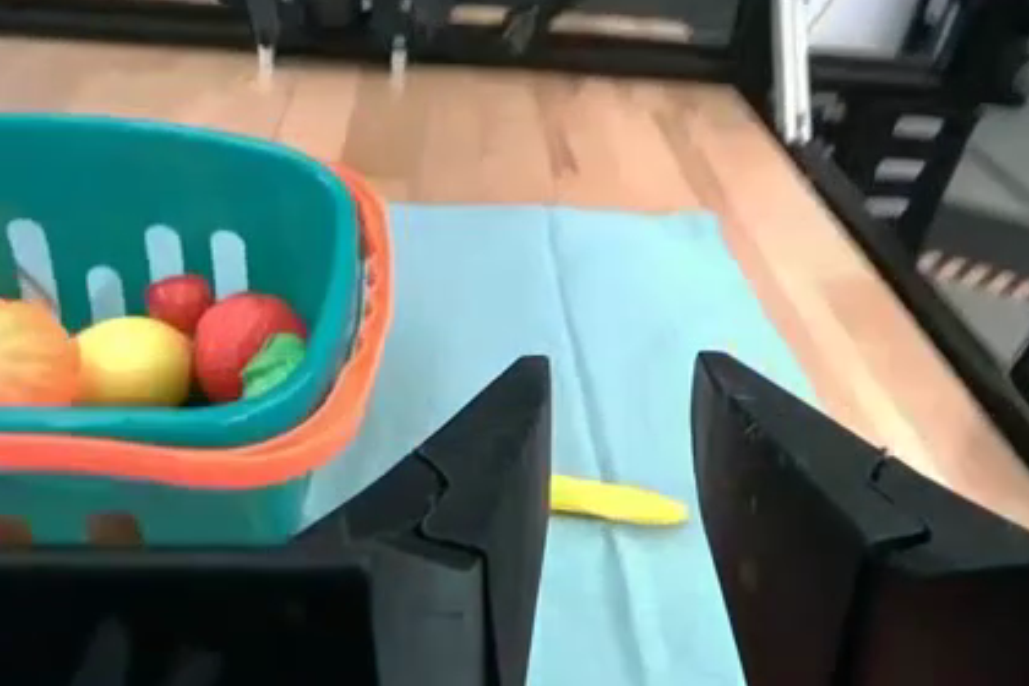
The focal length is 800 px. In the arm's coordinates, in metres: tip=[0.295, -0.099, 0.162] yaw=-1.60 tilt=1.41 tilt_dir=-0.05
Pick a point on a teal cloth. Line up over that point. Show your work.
Teal cloth: pixel (603, 290)
Going straight down, the gripper lands: below the picture
Gap right in the picture ~ 0.040 m
Gap up in the picture ~ 0.279 m
Picture right, in the arm's axes = (cos(yaw), sin(yaw)) = (cos(-1.60), sin(-1.60)) = (-0.029, -1.000)
Picture up, in the arm's axes = (-sin(yaw), cos(yaw)) = (1.000, -0.029)
Move = gap right * picture right + gap up * picture up = 0.040 * (-0.029, -1.000) + 0.279 * (1.000, -0.029) = (0.278, -0.048) m
Target = tip + move = (0.295, -0.099) + (0.278, -0.048) = (0.573, -0.147) m
Distance to move = sqrt(0.278**2 + (-0.048)**2) = 0.282 m
Lined up before the move (within 0.02 m)? 0.282 >= 0.02, so no
